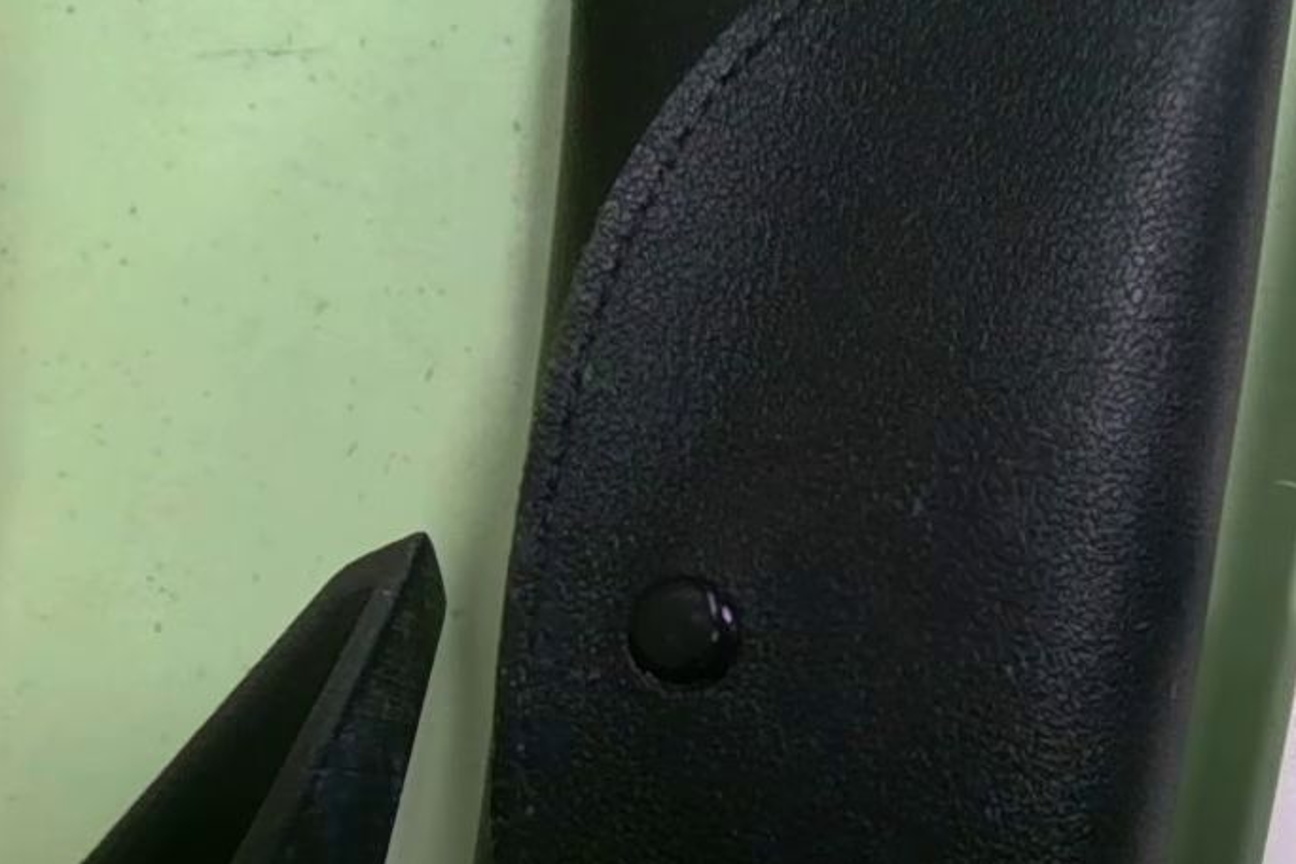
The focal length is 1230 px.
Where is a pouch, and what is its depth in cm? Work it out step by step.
Location: (851, 692)
Edges: (513, 559), (1194, 652)
Span in pixels = √((1194 - 513)² + (652 - 559)²) = 687 px
Real span ≈ 6.3 cm
Distance from the camera = focal length × real span / span in pixels = 1230 × 6.3 / 687 = 11.3 cm
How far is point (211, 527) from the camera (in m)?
0.135
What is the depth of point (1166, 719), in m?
0.112
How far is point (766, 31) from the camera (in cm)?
10.8
